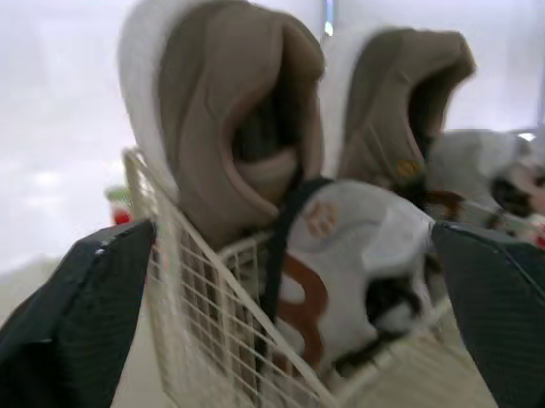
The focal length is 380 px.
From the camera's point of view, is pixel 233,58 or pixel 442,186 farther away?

Pixel 442,186

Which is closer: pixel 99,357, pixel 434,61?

Pixel 99,357

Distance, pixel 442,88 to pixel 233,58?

0.197 metres

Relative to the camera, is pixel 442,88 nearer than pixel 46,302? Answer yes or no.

No

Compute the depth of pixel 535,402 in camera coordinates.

0.065 metres

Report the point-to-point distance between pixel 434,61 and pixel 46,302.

0.272 metres

